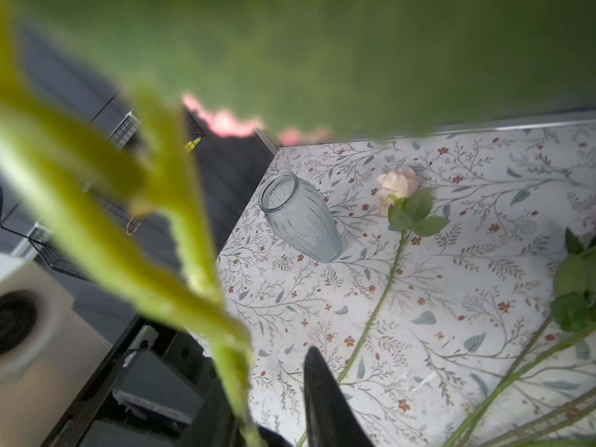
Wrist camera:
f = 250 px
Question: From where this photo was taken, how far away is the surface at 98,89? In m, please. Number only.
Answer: 0.512

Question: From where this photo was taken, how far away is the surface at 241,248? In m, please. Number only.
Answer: 0.697

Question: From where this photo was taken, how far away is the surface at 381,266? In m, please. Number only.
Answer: 0.472

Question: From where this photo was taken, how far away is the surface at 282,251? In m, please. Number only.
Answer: 0.615

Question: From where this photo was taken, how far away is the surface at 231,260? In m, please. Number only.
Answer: 0.696

